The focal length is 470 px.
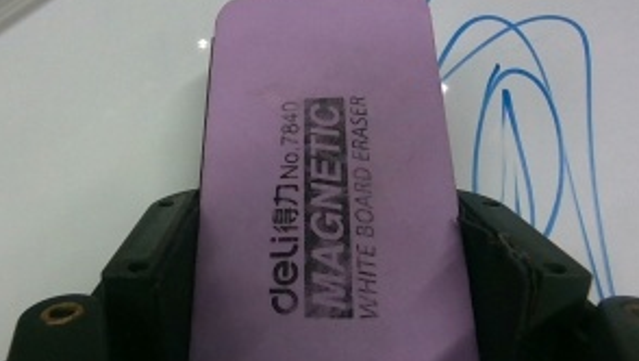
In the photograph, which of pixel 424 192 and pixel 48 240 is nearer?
pixel 424 192

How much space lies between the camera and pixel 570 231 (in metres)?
0.118

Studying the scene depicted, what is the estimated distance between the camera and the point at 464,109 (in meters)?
0.134

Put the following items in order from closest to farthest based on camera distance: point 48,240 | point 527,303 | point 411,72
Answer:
point 527,303 → point 411,72 → point 48,240

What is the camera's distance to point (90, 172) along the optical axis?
0.430 feet

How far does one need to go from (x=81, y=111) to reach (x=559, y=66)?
13.9 cm

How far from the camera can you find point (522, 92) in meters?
0.135

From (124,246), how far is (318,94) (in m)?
0.047

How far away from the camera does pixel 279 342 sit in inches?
2.95

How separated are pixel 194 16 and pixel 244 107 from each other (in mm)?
76

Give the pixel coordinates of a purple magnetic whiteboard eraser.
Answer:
(329, 220)

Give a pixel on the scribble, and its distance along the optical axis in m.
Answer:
[522,114], 0.132 m

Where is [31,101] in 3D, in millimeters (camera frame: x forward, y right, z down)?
(143, -91, -25)

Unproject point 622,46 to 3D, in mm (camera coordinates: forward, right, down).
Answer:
(140, 83, -37)

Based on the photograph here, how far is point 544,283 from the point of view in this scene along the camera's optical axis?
0.066 metres

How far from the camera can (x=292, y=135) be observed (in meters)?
0.091

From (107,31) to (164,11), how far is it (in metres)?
0.020

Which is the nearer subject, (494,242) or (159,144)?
(494,242)

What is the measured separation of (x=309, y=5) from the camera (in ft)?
0.340
